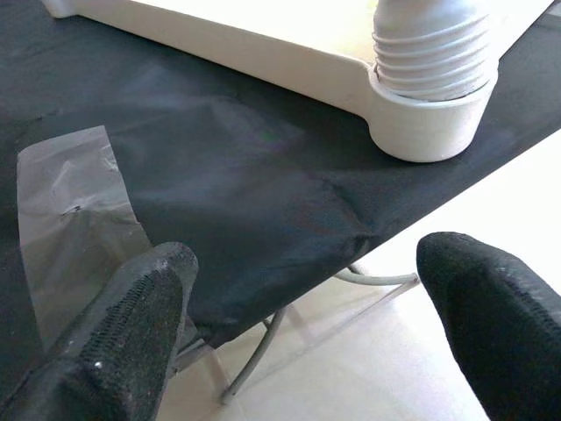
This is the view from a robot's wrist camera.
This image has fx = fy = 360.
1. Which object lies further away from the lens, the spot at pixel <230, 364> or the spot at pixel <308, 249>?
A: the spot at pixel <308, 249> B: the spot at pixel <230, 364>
B
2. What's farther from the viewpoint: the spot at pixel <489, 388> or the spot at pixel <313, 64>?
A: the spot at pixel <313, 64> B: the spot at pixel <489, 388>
A
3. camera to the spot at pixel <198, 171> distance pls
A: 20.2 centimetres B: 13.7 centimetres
A
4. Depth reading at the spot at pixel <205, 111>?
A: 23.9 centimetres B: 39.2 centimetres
A
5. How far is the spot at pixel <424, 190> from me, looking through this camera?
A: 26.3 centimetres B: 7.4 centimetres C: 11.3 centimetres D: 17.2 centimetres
D
